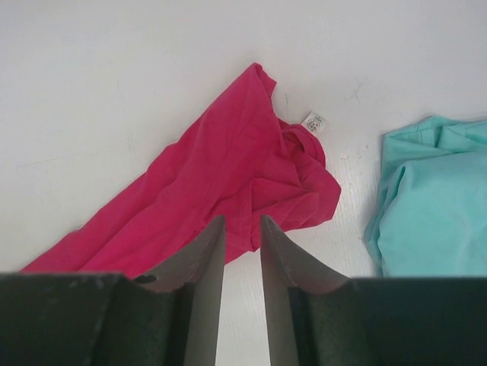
> which is further from the gripper's fingertips, the small white label or the pink cloth at (242, 165)? give the object's name.
the small white label
> To reach the pink cloth at (242, 165), which vertical direction in the picture must the teal cloth at (427, 232) travel?
up
> When the teal cloth at (427, 232) is moved to the pink cloth at (242, 165), does it go right or left in the photo?
left
> If the gripper were moved 70 millimetres forward, would its fingertips stop short of the teal cloth at (427, 232)? Return a boolean.
true
